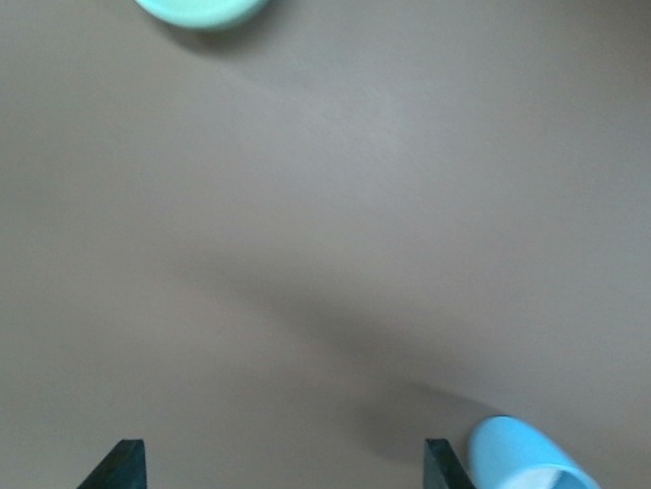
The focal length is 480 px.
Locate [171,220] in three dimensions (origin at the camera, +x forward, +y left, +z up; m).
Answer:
(0.431, 0.140, 0.022)

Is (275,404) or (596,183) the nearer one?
(596,183)

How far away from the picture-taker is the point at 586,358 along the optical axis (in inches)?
16.49

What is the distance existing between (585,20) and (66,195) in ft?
1.542

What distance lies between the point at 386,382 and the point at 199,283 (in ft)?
0.638

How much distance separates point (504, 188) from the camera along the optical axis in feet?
1.347

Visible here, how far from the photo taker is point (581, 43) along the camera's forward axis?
1.300ft

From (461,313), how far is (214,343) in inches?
8.95

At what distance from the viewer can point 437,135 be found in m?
0.410

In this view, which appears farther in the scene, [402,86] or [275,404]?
[275,404]

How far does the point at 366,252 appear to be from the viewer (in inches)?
16.65

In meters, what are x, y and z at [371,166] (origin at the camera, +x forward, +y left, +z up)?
(0.416, -0.039, 0.067)

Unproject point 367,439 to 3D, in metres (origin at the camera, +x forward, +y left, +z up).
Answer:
(0.439, -0.040, -0.183)

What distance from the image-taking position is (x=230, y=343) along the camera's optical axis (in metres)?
0.438

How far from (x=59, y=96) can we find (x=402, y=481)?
475mm

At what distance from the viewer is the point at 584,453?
16.80 inches

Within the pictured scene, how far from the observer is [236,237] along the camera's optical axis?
42.9cm

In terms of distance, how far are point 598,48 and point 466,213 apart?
0.547 feet

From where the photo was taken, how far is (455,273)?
42.0 centimetres

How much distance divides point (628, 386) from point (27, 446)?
577 millimetres
